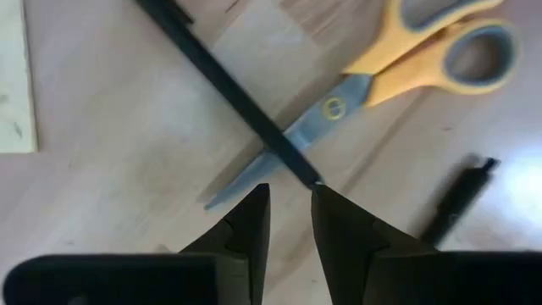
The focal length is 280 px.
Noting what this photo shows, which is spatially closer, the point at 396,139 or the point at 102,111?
the point at 102,111

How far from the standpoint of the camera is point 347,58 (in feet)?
0.460

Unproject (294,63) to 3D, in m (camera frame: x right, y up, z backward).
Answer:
(0.012, 0.044, -0.137)

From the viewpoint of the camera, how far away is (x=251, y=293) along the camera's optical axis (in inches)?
2.38

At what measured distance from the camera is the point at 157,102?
0.426 ft

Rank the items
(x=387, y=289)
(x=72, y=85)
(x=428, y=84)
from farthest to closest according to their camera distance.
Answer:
1. (x=428, y=84)
2. (x=72, y=85)
3. (x=387, y=289)

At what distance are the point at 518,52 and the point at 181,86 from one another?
185mm

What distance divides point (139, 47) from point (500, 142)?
0.204 meters

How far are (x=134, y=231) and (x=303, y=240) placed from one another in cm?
8.8

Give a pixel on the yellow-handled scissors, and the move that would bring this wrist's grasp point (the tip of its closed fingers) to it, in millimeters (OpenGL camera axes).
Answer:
(372, 80), offset (41, 55, -31)

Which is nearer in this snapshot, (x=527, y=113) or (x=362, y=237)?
(x=362, y=237)

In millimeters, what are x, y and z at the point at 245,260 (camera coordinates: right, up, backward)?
(-5, -21, -53)

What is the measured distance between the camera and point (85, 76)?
0.124 meters

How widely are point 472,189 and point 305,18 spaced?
13.2 cm

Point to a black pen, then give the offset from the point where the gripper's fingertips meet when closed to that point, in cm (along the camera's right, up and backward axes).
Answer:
[226,91], offset (-3.0, 4.5, -1.5)

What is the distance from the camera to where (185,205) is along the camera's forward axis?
5.46 inches

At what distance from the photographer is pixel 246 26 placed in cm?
13.1

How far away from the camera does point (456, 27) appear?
0.141m

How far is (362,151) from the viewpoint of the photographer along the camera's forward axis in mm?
149
